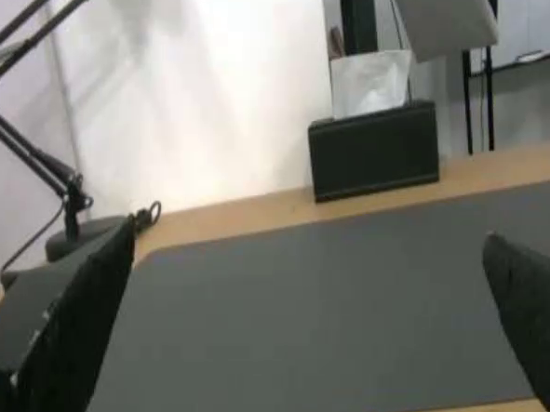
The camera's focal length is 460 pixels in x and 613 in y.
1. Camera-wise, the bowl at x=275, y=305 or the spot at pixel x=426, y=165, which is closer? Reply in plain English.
I don't see a bowl.
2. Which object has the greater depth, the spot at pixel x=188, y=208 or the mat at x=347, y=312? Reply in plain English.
My answer is the spot at pixel x=188, y=208.
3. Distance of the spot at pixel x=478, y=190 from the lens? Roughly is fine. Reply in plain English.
Close to 0.60 m.
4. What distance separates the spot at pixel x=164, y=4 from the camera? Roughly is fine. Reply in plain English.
The camera is 0.86 m from the spot at pixel x=164, y=4.
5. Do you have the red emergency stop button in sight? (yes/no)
no
